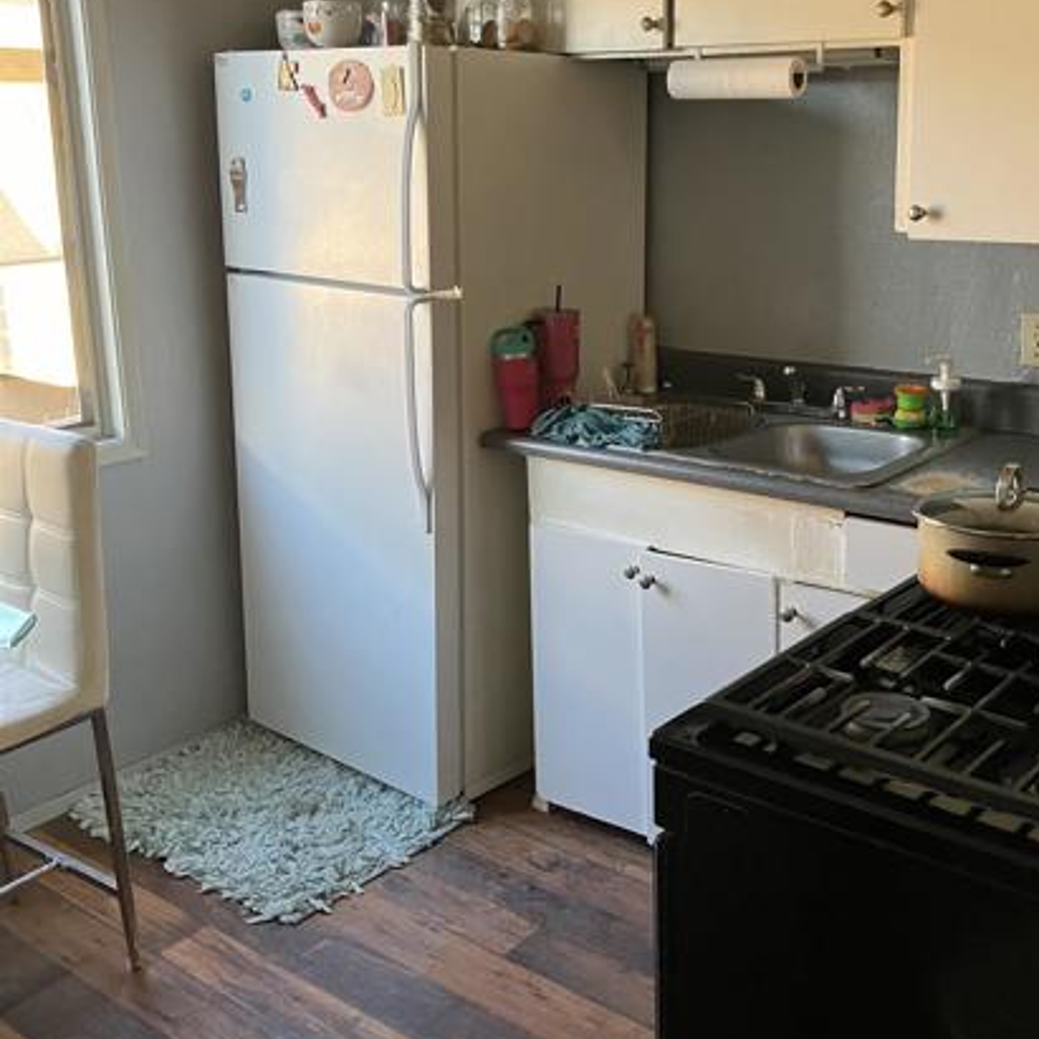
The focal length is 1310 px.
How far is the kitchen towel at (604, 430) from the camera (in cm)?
269.1
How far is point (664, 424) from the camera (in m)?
2.78
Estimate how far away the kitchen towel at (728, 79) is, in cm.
274.4
